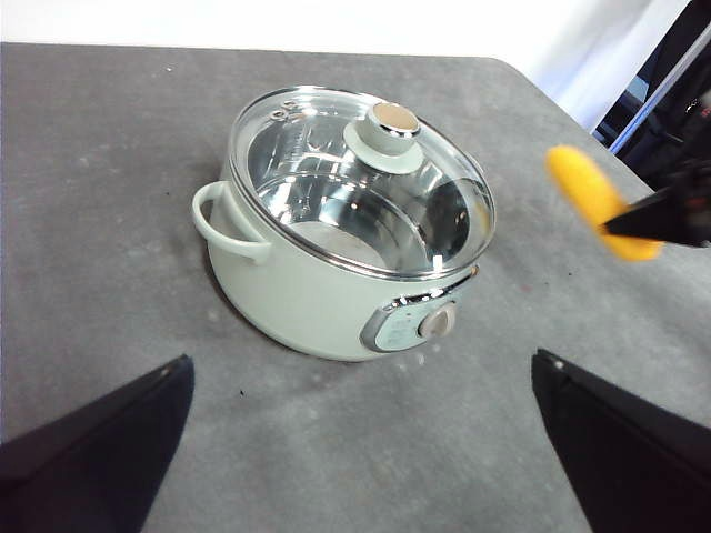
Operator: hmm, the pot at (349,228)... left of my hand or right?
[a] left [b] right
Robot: a
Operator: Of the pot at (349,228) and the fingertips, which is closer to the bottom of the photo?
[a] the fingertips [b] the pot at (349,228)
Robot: a
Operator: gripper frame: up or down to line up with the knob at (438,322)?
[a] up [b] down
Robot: b
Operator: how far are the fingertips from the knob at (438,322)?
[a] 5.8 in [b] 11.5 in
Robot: b
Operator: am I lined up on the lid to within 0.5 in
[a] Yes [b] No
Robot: b
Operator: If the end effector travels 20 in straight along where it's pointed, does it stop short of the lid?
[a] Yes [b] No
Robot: b
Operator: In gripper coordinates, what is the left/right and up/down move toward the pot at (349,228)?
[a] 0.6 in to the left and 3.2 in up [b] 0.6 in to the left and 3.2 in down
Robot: b
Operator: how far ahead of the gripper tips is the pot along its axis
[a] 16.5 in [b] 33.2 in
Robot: a
